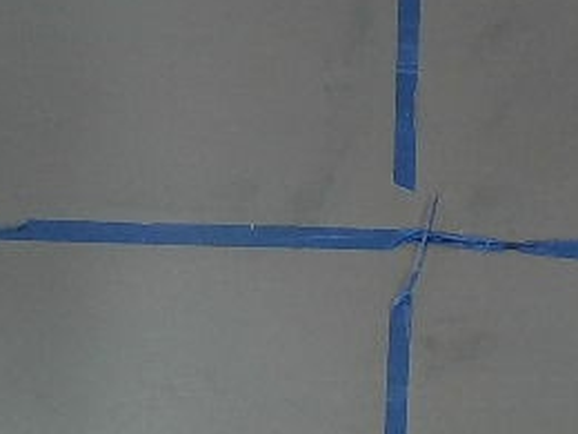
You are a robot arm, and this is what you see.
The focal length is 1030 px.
Prompt: distance camera the spot at pixel 43,368
Answer in centimeters.
Response: 48.3 cm

Prompt: I need to know if the spot at pixel 545,99 is closer than 70 cm to the camera.
Response: yes

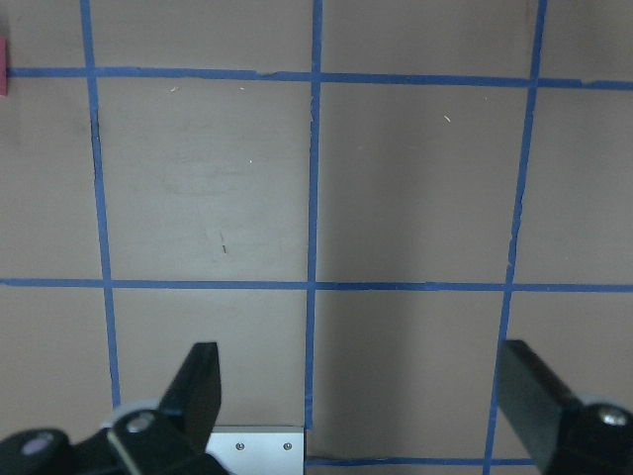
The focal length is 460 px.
Prompt: distance camera the spot at pixel 487,42
Answer in centimeters.
Response: 50.4 cm

Prompt: I need to know if the spot at pixel 529,328 is closer than 38 cm to the camera.
Response: no

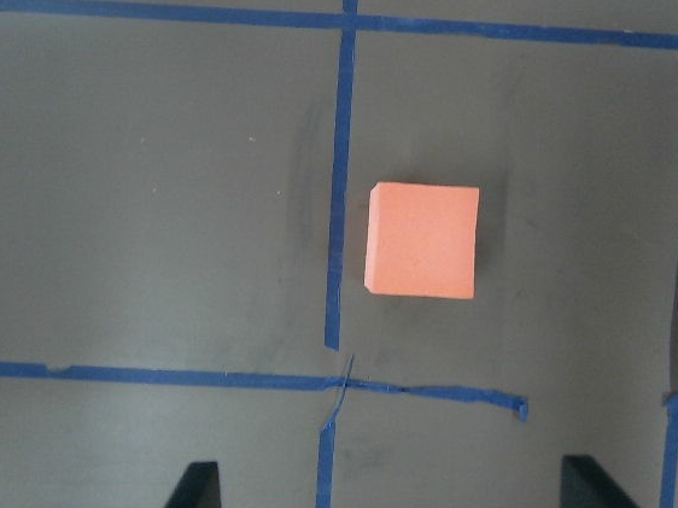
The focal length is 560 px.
Prompt: distance camera the spot at pixel 563,473
Answer in centimeters.
Response: 14.0 cm

Prompt: I need to know if the spot at pixel 36,326 is closer than 28 cm to the camera.
Response: no

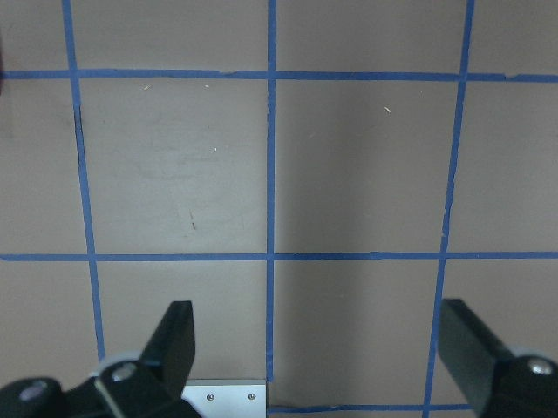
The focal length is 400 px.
Prompt: distance camera the spot at pixel 87,173
Answer in centimeters.
Response: 51.9 cm

Prompt: I need to know if the spot at pixel 323,73 is closer than 100 cm to the camera.
Response: yes

